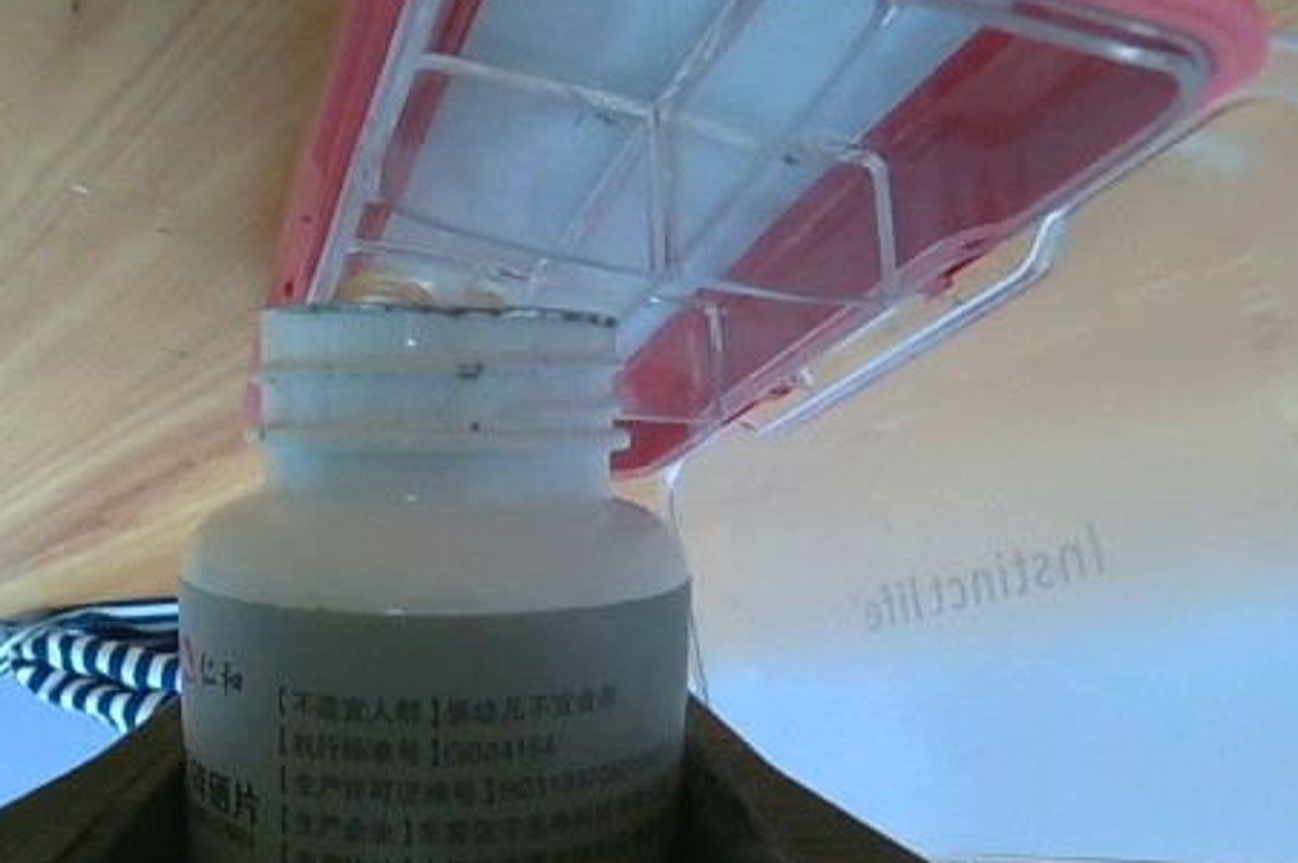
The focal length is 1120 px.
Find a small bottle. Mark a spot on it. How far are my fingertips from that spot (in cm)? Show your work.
Where the fingertips would meet: pixel (443, 699), depth ≈ 14.9 cm
Small bottle: pixel (433, 628), depth ≈ 8.8 cm
Forward = object depth - fingertip depth = 8.8 - 14.9 = -6.1 cm
Right of the fingertips ≈ 0.2 cm
Down from the fingertips ≈ -1.4 cm
Straight-line distance = sqrt(forward^2 + right^2 + down^2) = sqrt((-6.1)^2 + 0.2^2 + (-1.4)^2) = 6.3 cm
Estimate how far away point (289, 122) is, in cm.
11.8
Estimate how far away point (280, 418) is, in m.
0.10
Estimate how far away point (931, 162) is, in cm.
11.0
